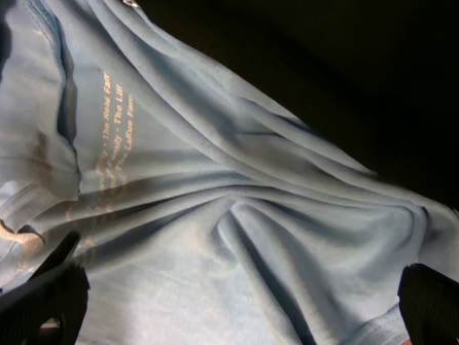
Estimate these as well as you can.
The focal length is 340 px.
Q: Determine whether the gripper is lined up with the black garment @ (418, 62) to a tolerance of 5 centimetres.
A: no
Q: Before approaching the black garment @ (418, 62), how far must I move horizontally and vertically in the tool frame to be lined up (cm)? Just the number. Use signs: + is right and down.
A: (7.5, -4.9)
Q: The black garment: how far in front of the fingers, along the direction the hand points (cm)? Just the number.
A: 7.5
